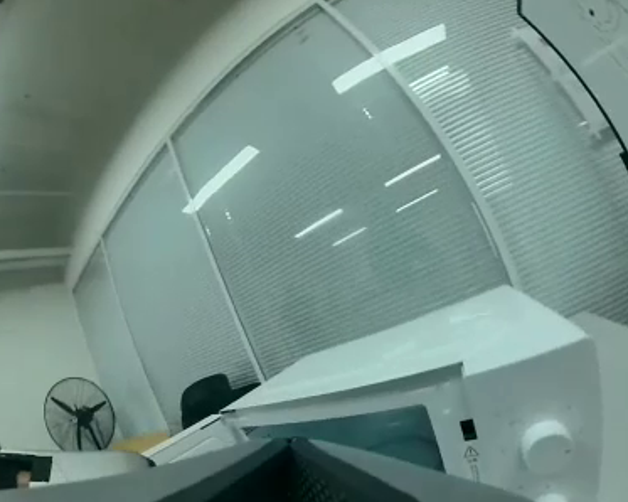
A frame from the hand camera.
what is distance of point (226, 396) to the camera
Report lengths in centimeters. Format: JSON
=> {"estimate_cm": 94.0}
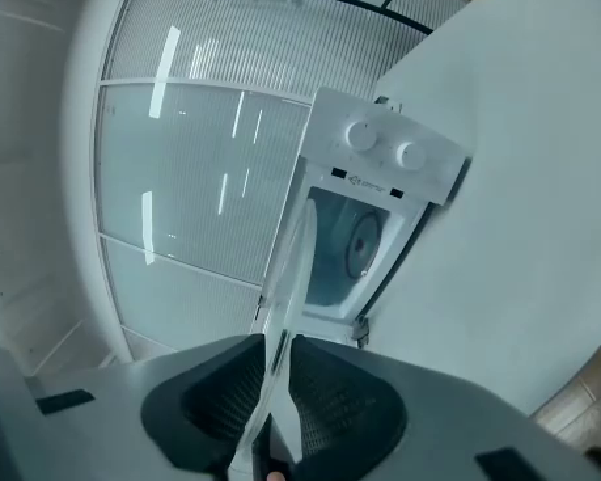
what is distance of point (207, 206) to the camera
Report lengths in centimeters. Format: JSON
=> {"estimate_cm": 102.9}
